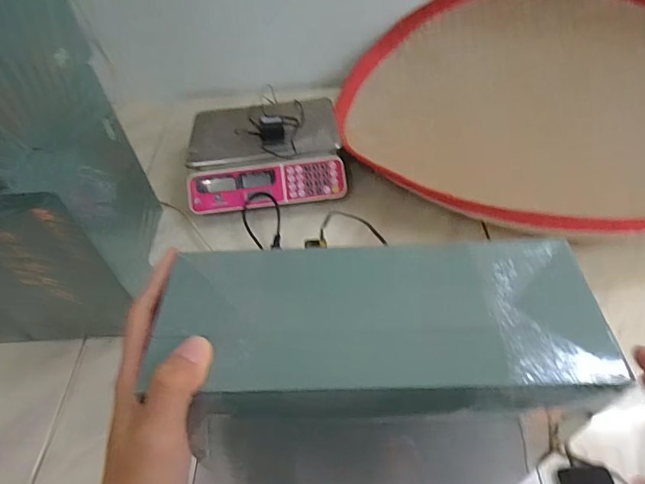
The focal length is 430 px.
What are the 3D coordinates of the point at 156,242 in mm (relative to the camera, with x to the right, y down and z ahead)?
(-368, 1, 966)

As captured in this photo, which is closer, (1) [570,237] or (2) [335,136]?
(1) [570,237]

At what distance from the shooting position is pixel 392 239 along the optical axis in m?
0.950

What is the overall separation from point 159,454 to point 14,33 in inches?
25.04

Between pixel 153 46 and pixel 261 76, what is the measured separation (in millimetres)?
385

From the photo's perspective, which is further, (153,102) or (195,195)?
(153,102)

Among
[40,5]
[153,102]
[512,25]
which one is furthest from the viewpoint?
[153,102]

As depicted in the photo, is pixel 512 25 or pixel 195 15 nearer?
pixel 512 25

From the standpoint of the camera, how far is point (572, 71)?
45.57 inches

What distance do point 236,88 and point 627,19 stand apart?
1158 millimetres

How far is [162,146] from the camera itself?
1222mm

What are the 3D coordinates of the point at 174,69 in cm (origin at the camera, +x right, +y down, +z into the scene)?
(-47.9, -55.9, 140.6)

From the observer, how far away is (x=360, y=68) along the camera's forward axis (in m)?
1.192

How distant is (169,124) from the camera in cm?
131.2

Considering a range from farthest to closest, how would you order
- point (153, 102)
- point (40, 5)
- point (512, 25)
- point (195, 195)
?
point (153, 102) → point (512, 25) → point (195, 195) → point (40, 5)

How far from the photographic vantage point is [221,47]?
1.476 m

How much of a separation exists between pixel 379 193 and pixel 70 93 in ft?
1.993

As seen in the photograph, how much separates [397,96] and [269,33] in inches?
24.19

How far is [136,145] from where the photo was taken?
1.179 meters

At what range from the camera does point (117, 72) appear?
1265mm

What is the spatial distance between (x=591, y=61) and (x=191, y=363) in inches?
51.28

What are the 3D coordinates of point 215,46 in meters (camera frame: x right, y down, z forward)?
(-0.360, -0.658, 1.466)

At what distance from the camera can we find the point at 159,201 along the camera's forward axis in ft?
3.303
